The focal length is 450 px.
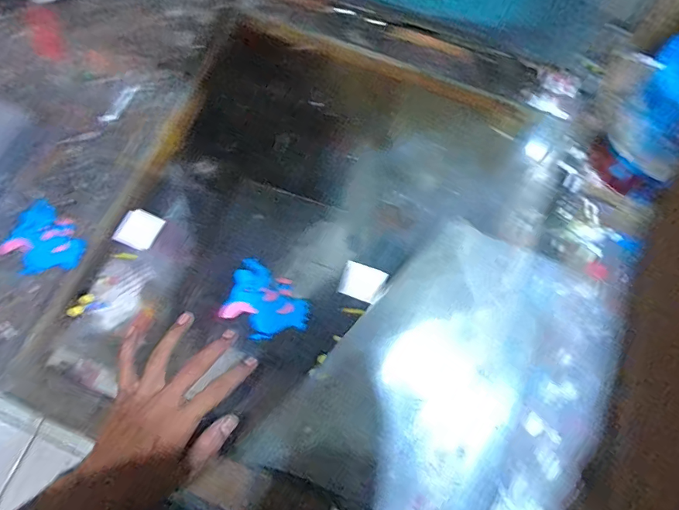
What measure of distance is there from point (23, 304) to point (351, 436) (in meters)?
0.383

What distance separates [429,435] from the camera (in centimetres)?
45.1

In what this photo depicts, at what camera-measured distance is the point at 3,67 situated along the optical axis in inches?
23.46

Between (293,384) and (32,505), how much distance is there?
0.238m

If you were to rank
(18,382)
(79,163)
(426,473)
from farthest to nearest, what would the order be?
(79,163), (18,382), (426,473)

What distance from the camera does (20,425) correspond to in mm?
1057

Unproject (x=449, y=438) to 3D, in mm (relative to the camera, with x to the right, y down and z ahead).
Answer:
(111, 184, 448)

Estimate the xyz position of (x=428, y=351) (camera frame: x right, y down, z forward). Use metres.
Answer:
(0.093, 0.100, 0.462)

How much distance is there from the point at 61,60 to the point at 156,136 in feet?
0.563

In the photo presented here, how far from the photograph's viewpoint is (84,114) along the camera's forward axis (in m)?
0.570

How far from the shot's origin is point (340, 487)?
0.443 metres

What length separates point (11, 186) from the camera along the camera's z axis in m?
0.533

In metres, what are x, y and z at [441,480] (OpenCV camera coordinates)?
(0.101, 0.222, 0.439)

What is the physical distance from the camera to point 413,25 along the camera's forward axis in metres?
0.583

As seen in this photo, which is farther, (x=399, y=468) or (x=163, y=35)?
(x=163, y=35)

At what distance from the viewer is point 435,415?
1.490 ft

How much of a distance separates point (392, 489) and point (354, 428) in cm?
6.8

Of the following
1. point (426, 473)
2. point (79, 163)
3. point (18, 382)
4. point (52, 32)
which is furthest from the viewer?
point (52, 32)

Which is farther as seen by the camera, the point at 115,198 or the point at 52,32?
the point at 52,32

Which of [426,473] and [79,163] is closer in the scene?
[426,473]

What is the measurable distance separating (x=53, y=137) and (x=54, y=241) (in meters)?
0.135

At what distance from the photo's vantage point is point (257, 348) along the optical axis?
47.3cm

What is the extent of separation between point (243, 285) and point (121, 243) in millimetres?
151
